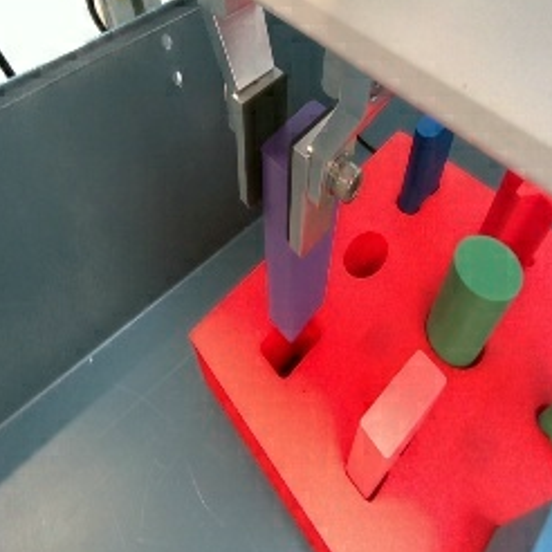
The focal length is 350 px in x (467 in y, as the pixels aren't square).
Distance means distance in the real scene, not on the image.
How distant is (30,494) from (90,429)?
4.6 cm

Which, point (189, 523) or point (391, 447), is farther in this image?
point (189, 523)

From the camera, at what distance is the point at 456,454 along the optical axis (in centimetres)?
18.6

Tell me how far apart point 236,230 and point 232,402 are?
15.2cm

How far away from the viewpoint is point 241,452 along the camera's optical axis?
0.783ft

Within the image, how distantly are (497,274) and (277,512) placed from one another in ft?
0.537

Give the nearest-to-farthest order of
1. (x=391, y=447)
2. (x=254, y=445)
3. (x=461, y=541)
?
(x=391, y=447) → (x=461, y=541) → (x=254, y=445)

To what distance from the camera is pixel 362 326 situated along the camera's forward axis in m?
0.224

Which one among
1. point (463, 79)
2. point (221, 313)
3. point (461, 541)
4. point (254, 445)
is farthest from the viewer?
point (221, 313)

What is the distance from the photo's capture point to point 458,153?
0.326m

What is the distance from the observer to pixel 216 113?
28.0cm

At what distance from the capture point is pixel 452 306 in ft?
0.617

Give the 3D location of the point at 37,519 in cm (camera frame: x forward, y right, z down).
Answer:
(22.2, -15.6, 11.9)

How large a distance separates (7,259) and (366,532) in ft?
0.813

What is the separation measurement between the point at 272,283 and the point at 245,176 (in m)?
0.060

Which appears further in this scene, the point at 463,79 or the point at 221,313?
the point at 221,313

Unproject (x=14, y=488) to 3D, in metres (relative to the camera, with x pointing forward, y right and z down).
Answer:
(0.232, -0.178, 0.108)

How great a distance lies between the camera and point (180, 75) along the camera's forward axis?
0.832 feet

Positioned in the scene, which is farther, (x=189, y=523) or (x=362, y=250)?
(x=362, y=250)

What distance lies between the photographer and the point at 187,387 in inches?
10.30

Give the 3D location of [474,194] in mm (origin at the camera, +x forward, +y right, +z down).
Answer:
(273, 154, -48)

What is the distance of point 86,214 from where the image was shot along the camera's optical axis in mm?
244

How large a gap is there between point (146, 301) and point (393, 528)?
0.221m
